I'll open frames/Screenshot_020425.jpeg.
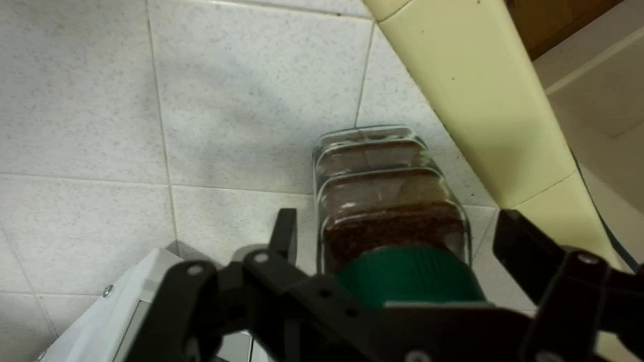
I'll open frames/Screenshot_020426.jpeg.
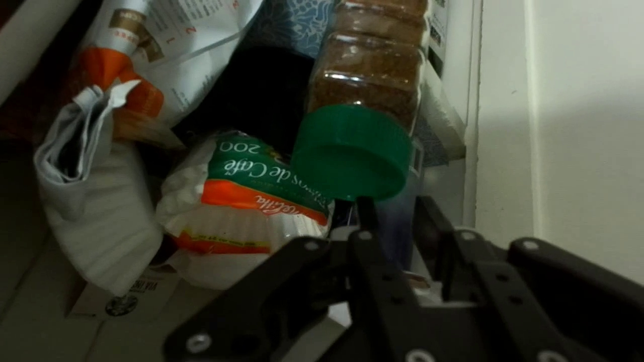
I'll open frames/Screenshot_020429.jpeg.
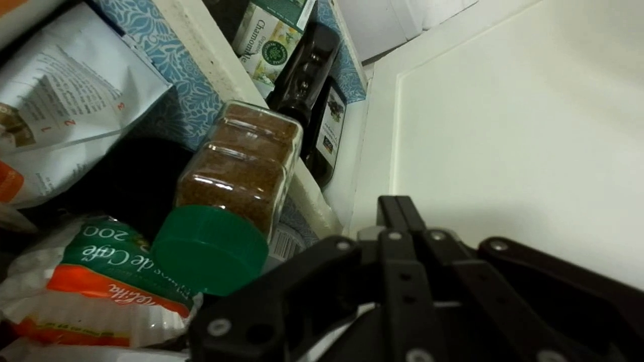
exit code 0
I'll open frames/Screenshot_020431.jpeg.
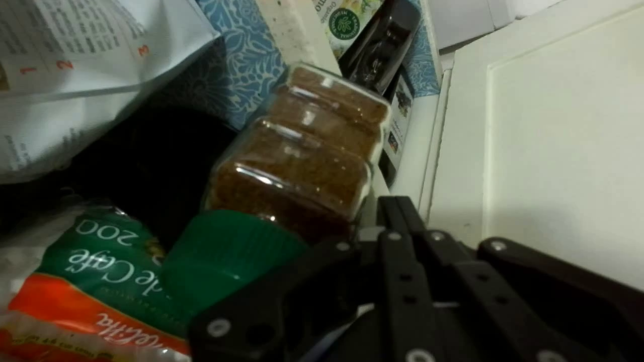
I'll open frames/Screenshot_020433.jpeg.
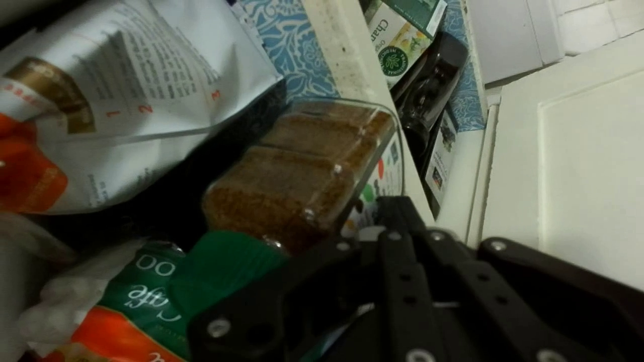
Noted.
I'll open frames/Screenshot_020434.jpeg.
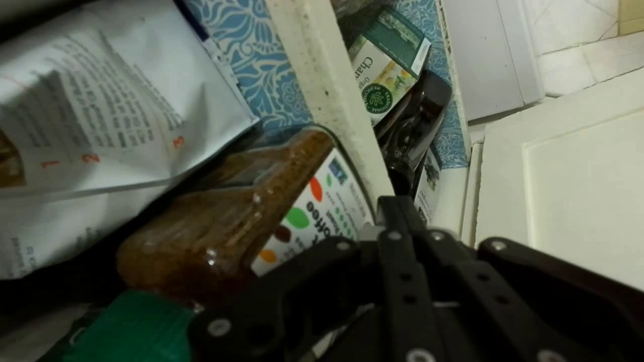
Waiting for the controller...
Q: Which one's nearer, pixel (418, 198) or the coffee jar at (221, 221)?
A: The coffee jar at (221, 221).
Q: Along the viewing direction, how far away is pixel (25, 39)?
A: 0.104 m.
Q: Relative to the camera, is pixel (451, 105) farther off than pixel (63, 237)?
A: Yes.
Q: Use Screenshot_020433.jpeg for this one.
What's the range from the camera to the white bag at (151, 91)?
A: 0.139 m.
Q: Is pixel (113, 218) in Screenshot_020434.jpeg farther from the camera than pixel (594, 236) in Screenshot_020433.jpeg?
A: No.
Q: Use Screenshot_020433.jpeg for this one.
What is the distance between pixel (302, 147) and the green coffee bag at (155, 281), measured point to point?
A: 0.087 m.
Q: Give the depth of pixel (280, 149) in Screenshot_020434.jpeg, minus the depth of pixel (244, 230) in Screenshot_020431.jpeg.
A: 0.030 m.
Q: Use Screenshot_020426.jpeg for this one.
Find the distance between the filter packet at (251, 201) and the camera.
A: 0.217 m.
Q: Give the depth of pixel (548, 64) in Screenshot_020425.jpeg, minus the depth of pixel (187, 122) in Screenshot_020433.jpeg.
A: 0.885 m.
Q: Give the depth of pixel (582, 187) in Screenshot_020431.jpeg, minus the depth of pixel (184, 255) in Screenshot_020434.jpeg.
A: 0.126 m.
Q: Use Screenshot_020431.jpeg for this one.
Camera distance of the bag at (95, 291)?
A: 0.150 m.
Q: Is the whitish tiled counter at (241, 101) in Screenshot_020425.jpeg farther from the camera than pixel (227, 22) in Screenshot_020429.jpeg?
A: No.
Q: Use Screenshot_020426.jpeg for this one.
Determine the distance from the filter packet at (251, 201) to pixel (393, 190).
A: 0.082 m.
